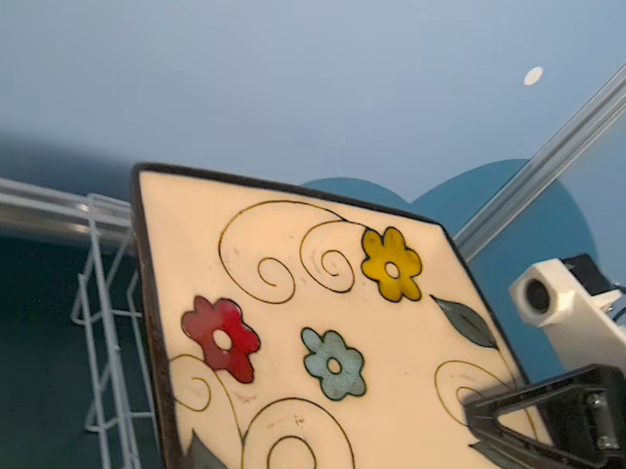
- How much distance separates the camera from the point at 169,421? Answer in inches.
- 7.0 in
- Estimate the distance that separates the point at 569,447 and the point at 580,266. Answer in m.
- 0.107 m
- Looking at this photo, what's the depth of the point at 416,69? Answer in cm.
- 62.1 cm
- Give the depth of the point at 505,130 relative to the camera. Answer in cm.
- 76.8 cm
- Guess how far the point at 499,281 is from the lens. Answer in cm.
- 88.7 cm
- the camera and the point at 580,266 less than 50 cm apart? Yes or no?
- yes
